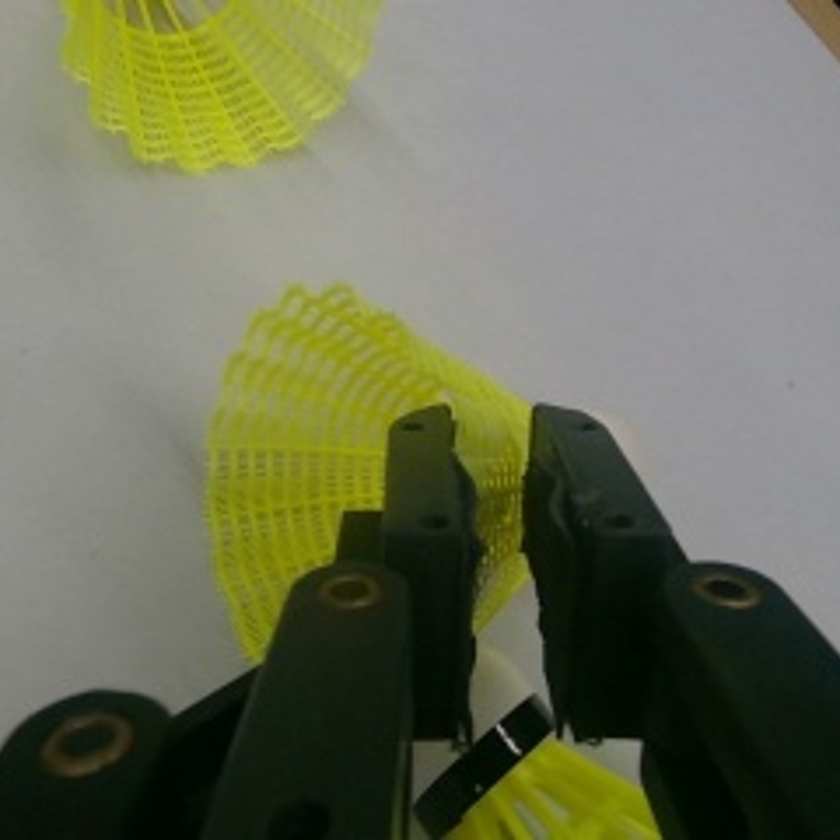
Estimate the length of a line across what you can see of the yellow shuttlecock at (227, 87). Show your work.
Real size ≈ 5.7 cm
Endpoints: (85, 87), (348, 87)
Size in the image = 348 - 85 = 263 px
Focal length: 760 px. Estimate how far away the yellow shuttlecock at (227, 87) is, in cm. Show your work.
Distance = focal length * real size / size in the image = 760 * 5.7 / 263 = 16.5 cm
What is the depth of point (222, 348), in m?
0.147
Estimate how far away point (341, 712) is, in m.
0.055
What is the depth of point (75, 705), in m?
0.059
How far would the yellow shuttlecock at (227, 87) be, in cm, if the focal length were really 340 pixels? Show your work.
Distance = focal length * real size / size in the image = 340 * 5.7 / 263 = 7.4 cm
